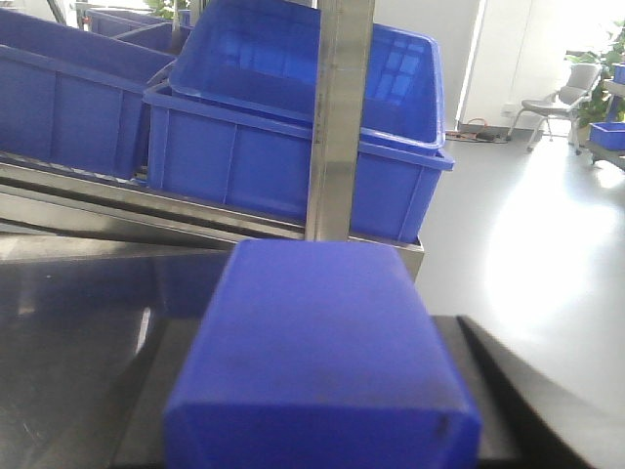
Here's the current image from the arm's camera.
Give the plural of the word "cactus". Cacti or cactuses
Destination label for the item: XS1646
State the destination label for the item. XS1646
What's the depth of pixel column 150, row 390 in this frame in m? 0.084m.
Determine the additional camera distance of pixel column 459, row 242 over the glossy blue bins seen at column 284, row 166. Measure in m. 1.666m.
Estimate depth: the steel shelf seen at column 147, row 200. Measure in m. 0.716m.
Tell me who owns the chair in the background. I can't tell who owns the chair from the photo.
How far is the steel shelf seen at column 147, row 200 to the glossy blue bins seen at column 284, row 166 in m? 0.206m.
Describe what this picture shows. A blue block-like object is close to the camera between dark gripper fingers, with blue bins on a metal frame, a pale floor and a chair behind it.
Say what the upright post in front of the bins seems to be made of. It seems to be made of metal, possibly steel.
